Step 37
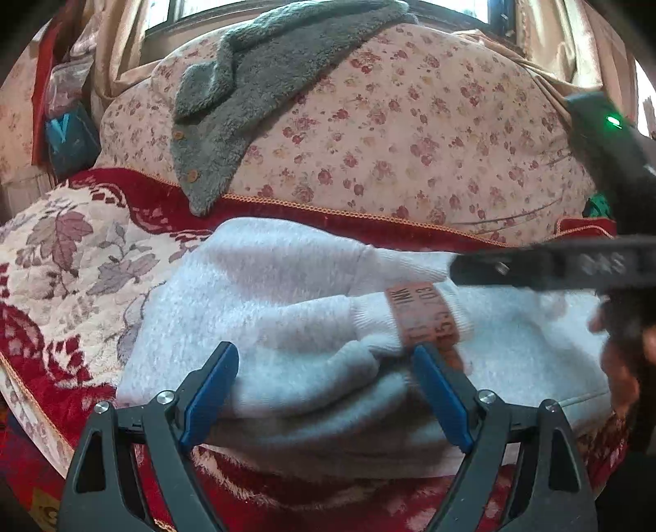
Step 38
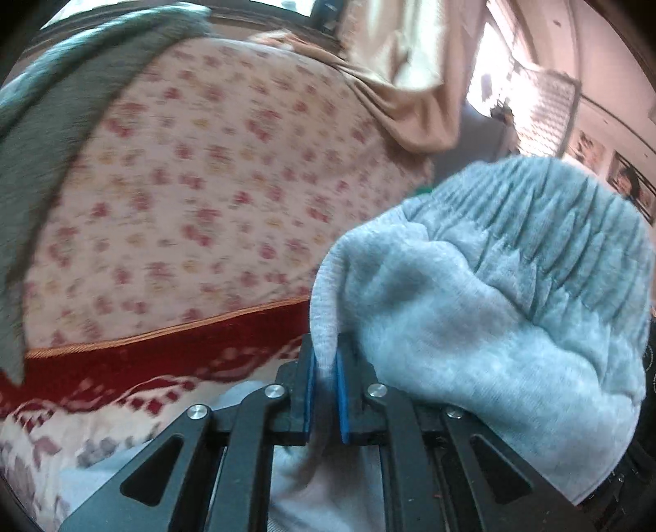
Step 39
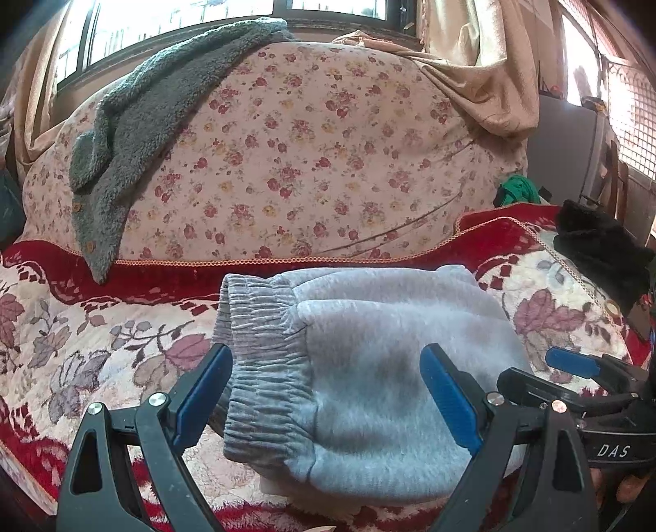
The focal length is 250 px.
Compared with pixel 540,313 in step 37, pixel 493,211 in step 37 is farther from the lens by 24.1cm.
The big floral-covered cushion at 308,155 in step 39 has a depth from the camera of 47.0cm.
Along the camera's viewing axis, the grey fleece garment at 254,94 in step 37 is 38.7cm out.
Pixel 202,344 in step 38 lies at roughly 36.4cm from the camera.
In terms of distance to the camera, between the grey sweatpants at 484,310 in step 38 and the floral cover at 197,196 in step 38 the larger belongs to the floral cover.
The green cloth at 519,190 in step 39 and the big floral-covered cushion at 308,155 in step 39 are 57.1cm apart.
